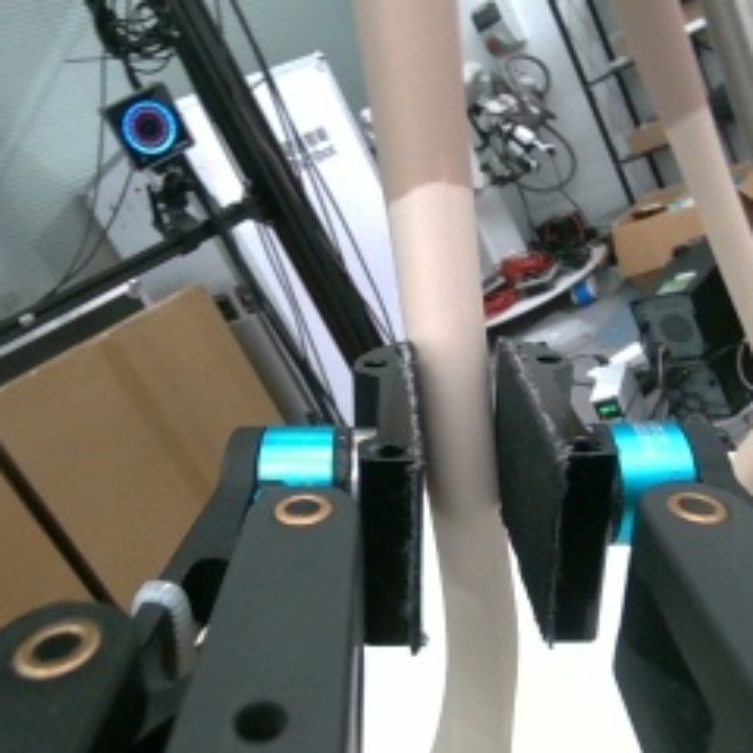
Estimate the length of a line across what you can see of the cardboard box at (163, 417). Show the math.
Physical size ≈ 71.6 cm
Endpoints: (44, 510), (242, 357)
Apparent size = √((242 - 44)² + (510 - 357)²) = 250 px
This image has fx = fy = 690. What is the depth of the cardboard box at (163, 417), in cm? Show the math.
Distance = focal length · physical size / apparent size = 690 · 71.6 / 250 = 197.6 cm
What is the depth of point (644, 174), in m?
3.00
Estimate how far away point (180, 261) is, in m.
2.33
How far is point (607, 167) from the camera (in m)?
3.09
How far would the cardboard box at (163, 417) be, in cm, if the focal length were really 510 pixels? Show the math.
Distance = focal length · physical size / apparent size = 510 · 71.6 / 250 = 146.1 cm
